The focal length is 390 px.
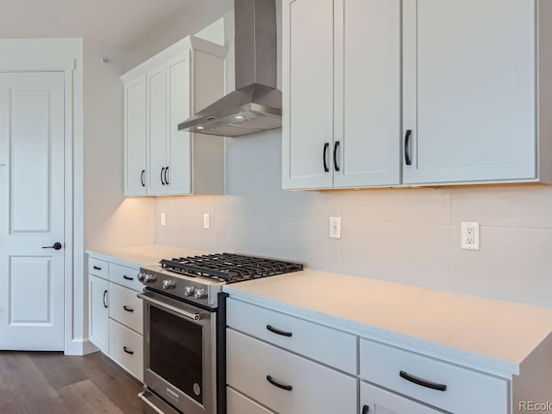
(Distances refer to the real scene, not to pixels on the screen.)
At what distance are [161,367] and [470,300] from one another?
1725 millimetres

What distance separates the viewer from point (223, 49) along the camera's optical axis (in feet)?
9.54

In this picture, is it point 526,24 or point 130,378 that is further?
point 130,378

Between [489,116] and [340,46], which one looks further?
[340,46]

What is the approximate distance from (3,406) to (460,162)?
3.02m

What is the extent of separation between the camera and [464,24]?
1.41m

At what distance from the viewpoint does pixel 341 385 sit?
1406mm

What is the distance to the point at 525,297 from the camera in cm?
155

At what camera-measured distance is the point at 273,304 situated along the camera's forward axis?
5.44 ft

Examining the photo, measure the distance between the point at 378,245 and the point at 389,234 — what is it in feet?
0.29

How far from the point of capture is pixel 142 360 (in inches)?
103

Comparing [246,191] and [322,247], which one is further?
[246,191]

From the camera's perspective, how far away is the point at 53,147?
11.0ft

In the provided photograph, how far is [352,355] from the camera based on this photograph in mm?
1377

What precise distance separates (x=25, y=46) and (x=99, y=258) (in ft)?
6.35

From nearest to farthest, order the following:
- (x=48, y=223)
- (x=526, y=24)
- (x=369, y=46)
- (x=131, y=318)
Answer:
(x=526, y=24), (x=369, y=46), (x=131, y=318), (x=48, y=223)

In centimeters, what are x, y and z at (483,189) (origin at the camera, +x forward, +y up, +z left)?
(166, 7, -88)

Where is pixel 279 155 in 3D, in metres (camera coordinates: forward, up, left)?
(2.57, 0.34, -0.03)

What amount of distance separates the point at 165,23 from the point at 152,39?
377mm

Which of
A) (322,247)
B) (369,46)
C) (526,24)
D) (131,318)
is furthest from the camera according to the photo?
(131,318)

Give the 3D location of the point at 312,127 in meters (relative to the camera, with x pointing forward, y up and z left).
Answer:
(1.92, 0.39, -0.18)

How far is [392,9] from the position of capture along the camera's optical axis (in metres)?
1.61

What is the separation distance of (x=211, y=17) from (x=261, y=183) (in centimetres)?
136
